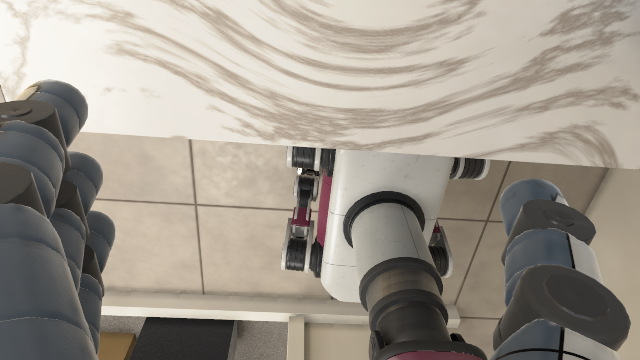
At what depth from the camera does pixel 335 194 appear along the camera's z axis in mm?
930

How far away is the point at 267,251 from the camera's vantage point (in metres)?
1.742

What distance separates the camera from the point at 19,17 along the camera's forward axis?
1.278ft

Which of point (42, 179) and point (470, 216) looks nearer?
point (42, 179)

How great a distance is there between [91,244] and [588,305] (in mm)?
135

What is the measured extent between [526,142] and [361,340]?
5.024 ft

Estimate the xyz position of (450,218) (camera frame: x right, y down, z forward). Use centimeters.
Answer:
(54.3, 16.0, 167.5)

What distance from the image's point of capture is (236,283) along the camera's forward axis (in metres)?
1.839

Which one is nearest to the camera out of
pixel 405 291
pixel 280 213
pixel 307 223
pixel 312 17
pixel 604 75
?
pixel 312 17

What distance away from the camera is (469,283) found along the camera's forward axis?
188.1cm

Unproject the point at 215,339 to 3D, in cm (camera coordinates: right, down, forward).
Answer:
(-46.1, 70.3, 177.5)

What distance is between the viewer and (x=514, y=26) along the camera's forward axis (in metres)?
0.407

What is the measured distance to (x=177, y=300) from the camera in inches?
71.87

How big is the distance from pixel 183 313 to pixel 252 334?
1.288 ft

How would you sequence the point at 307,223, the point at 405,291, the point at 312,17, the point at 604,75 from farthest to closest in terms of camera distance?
the point at 307,223
the point at 405,291
the point at 604,75
the point at 312,17

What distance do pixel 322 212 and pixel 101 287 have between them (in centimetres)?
92.3

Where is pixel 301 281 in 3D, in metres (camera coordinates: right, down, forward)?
(-0.085, 0.465, 1.843)

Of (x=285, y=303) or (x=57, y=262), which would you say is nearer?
(x=57, y=262)

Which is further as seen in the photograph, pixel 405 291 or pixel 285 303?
pixel 285 303

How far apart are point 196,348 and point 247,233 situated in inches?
21.68

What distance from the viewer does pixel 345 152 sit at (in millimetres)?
870

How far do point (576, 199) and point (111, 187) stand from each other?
1850 millimetres

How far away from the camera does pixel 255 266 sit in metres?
1.786
